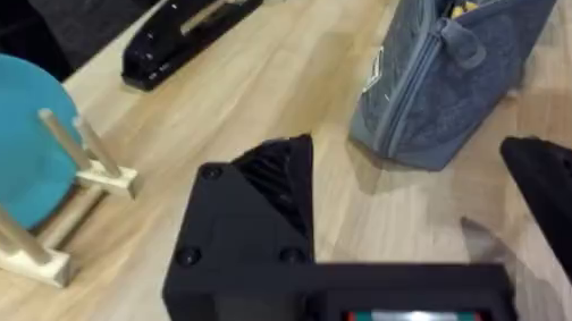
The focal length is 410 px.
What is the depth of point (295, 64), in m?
0.400
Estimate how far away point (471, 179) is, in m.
0.291
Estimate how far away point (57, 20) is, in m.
2.075
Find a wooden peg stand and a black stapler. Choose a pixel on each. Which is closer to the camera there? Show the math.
Wooden peg stand: pixel (25, 254), depth ≈ 24.5 cm
Black stapler: pixel (209, 5), depth ≈ 42.3 cm
Compare the depths: 24.5 < 42.3
Closer to the camera: wooden peg stand
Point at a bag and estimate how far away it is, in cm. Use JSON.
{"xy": [448, 60], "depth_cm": 26.8}
